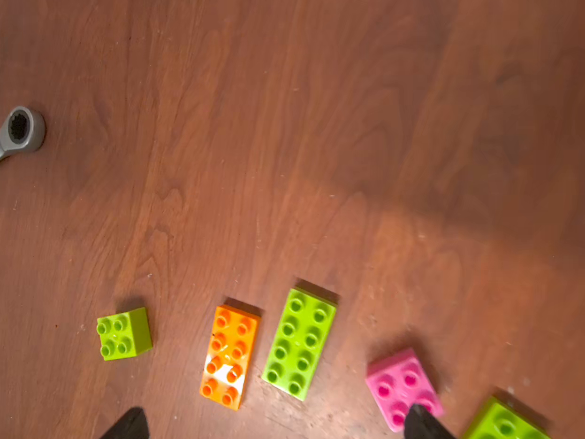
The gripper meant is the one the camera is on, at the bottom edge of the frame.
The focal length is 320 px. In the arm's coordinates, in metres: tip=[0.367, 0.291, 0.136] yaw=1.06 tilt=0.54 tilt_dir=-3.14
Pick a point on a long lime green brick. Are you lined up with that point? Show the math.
Long lime green brick: at (307, 318)
Spot straight below the gripper: (334, 328)
Offset right in the image ≈ -0.016 m
Offset up in the image ≈ 0.007 m
Image right, in the arm's axes = (cos(yaw), sin(yaw)) = (cos(1.06), sin(1.06)) = (0.489, 0.872)
Image up, in the arm's axes = (-sin(yaw), cos(yaw)) = (-0.872, 0.489)
Move = offset right × image right + offset up × image up = -0.016 × (0.489, 0.872) + 0.007 × (-0.872, 0.489) = (-0.014, -0.011) m
New position = tip + move = (0.367, 0.291) + (-0.014, -0.011) = (0.353, 0.280) m
Distance to move = √((-0.014)² + (-0.011)²) = 0.018 m
Lined up (within 0.02 m)? 0.018 < 0.02, so yes
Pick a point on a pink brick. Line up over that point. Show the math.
Pink brick: at (398, 381)
Spot straight below the gripper: (334, 328)
Offset right in the image ≈ 0.040 m
Offset up in the image ≈ -0.021 m
Image right, in the arm's axes = (cos(yaw), sin(yaw)) = (cos(1.06), sin(1.06)) = (0.489, 0.872)
Image up, in the arm's axes = (-sin(yaw), cos(yaw)) = (-0.872, 0.489)
Move = offset right × image right + offset up × image up = 0.040 × (0.489, 0.872) + (-0.021) × (-0.872, 0.489) = (0.038, 0.025) m
New position = tip + move = (0.367, 0.291) + (0.038, 0.025) = (0.405, 0.316) m
Distance to move = √(0.038² + 0.025²) = 0.045 m
Already lined up (within 0.02 m)? 0.045 ≥ 0.02, so no
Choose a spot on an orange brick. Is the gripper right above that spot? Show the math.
Orange brick: at (235, 326)
Spot straight below the gripper: (334, 328)
Offset right in the image ≈ -0.069 m
Offset up in the image ≈ -0.002 m
Image right, in the arm's axes = (cos(yaw), sin(yaw)) = (cos(1.06), sin(1.06)) = (0.489, 0.872)
Image up, in the arm's axes = (-sin(yaw), cos(yaw)) = (-0.872, 0.489)
Move = offset right × image right + offset up × image up = -0.069 × (0.489, 0.872) + (-0.002) × (-0.872, 0.489) = (-0.032, -0.061) m
New position = tip + move = (0.367, 0.291) + (-0.032, -0.061) = (0.335, 0.230) m
Distance to move = √((-0.032)² + (-0.061)²) = 0.069 m
Lined up (within 0.02 m)? 0.069 ≥ 0.02, so no
